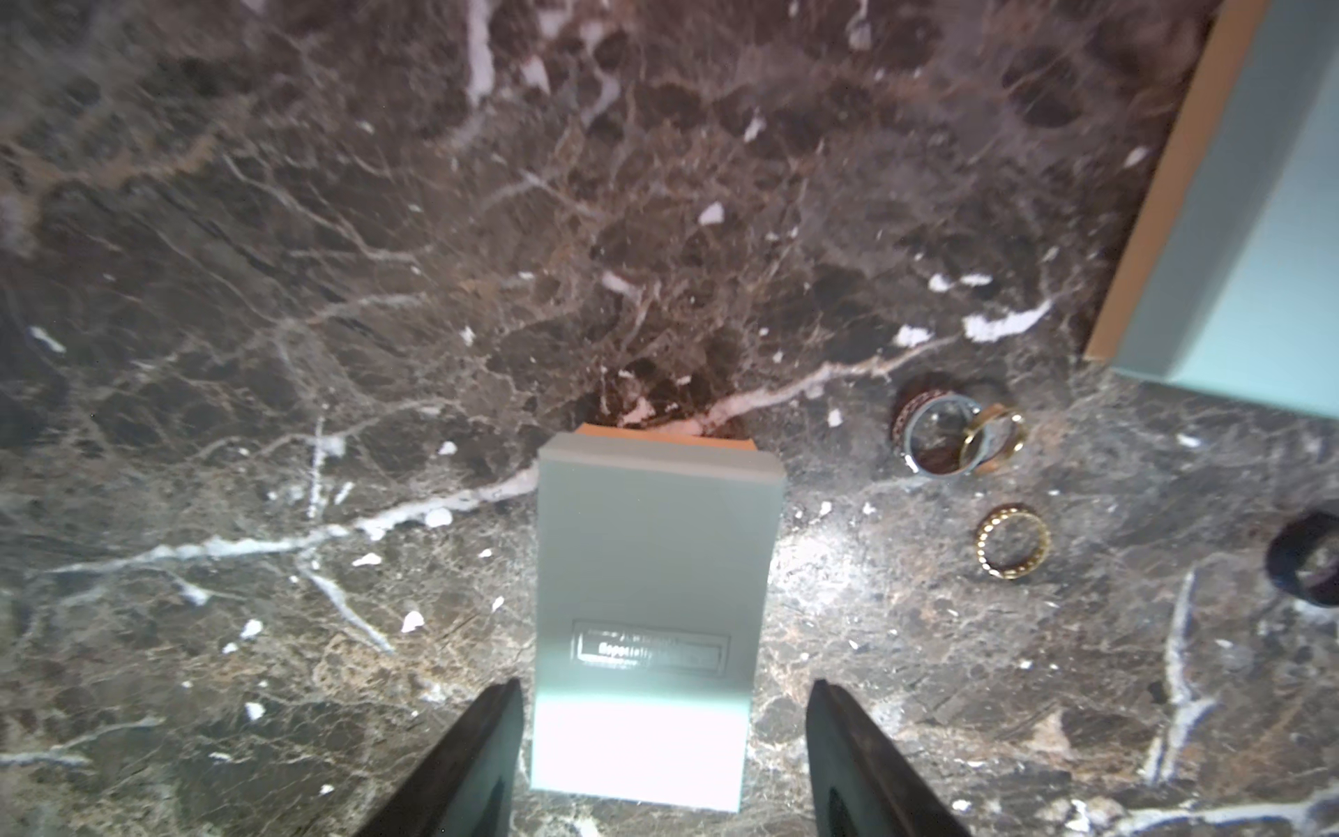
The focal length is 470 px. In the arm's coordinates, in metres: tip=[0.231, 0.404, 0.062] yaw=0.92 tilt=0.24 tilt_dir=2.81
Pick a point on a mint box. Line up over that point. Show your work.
Mint box: pixel (657, 574)
Where the gripper would land: (667, 672)
Offset right in the picture ≈ -0.003 m
Offset up in the picture ≈ 0.022 m
Picture right, in the arm's axes = (cos(yaw), sin(yaw)) = (cos(0.92), sin(0.92)) = (0.606, 0.796)
Picture up, in the arm's axes = (-sin(yaw), cos(yaw)) = (-0.796, 0.606)
Move = offset right · picture right + offset up · picture up = -0.003 · (0.606, 0.796) + 0.022 · (-0.796, 0.606) = (-0.019, 0.011) m
New position = tip + move = (0.231, 0.404) + (-0.019, 0.011) = (0.212, 0.415) m
Distance to move = √((-0.019)² + 0.011²) = 0.022 m
Lined up before the move (within 0.02 m)? 0.022 ≥ 0.02, so no
